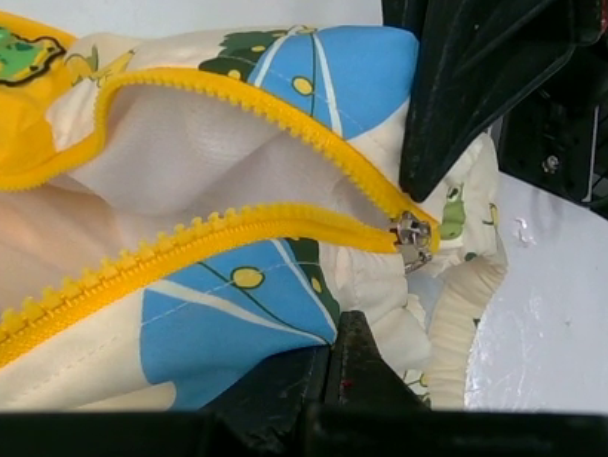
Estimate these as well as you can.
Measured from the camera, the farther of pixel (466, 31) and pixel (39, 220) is pixel (39, 220).
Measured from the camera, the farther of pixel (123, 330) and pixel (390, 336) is pixel (390, 336).
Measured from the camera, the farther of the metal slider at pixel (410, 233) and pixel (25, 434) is the metal slider at pixel (410, 233).
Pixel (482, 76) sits 0.173 meters from the camera.
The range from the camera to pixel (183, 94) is 0.166 meters.
